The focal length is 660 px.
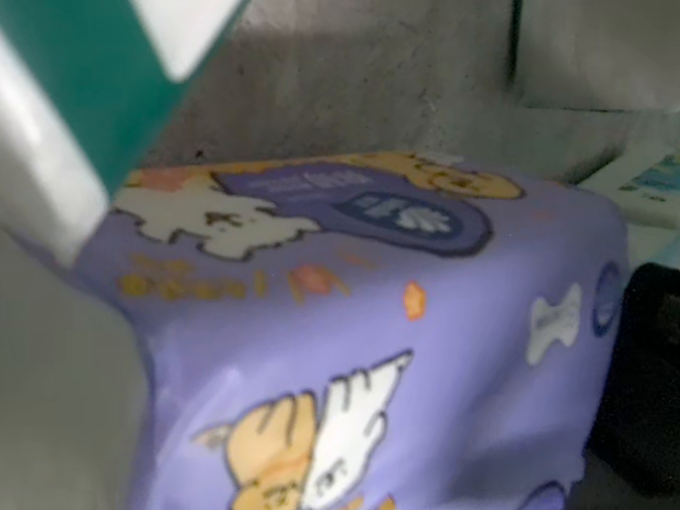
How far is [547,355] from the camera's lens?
150mm

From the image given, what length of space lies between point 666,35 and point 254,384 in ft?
0.68

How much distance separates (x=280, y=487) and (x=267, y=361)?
19 mm

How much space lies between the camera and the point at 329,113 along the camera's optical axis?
7.05 inches

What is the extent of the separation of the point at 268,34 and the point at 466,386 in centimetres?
7.8

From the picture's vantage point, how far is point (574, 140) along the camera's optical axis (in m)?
0.38

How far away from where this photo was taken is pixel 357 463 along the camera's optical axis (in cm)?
10.6

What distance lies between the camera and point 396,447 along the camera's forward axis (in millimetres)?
113

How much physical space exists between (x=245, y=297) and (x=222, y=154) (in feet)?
0.22

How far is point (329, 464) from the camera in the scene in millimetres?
100

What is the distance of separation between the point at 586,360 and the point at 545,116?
0.606ft

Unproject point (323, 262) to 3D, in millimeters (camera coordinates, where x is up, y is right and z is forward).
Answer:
(-1, -3, 101)

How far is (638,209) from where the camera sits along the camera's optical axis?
35.7 centimetres

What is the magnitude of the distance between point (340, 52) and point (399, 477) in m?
0.10

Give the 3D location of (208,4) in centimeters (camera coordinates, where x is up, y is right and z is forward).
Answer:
(1.7, -0.9, 4.7)

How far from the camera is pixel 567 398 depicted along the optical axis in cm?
16.5

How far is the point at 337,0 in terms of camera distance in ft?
0.55

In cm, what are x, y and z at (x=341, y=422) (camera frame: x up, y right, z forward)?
(-2.2, -0.1, 9.9)
